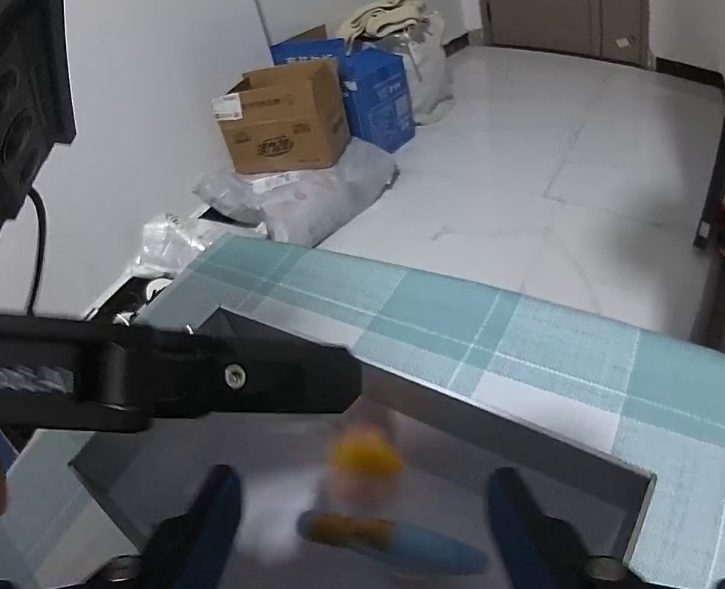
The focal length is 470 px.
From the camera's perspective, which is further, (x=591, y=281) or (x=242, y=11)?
(x=242, y=11)

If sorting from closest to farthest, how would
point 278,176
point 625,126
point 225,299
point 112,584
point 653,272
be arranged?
1. point 112,584
2. point 225,299
3. point 653,272
4. point 278,176
5. point 625,126

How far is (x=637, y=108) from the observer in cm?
140.6

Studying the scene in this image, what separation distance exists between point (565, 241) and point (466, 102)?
2.838 feet

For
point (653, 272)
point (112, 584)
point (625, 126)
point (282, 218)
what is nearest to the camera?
point (112, 584)

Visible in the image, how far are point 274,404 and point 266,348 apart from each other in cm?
1.3

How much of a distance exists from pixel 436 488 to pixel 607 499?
0.214ft

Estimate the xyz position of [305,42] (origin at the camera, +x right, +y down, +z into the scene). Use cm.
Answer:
(-15.1, -68.3, 112.2)

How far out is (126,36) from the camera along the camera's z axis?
0.820m

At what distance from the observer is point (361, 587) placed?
144 mm

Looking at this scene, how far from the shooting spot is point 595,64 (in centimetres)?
181.7

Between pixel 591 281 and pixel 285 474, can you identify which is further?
pixel 591 281

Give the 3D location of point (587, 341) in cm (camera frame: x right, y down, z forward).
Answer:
(11.6, 2.2, 22.0)

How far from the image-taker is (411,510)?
0.527ft

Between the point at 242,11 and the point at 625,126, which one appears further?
the point at 625,126

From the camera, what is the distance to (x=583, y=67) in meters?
1.786

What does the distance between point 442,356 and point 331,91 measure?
0.953 meters

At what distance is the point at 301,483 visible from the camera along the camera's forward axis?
17.6 cm

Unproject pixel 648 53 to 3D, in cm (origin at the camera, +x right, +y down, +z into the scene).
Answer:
(132.8, -119.0, 169.9)

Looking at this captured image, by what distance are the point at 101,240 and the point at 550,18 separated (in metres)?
2.168

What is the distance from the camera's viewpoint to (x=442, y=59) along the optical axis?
140.7 centimetres

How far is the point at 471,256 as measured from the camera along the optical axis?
37.00 inches

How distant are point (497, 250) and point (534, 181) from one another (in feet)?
1.010
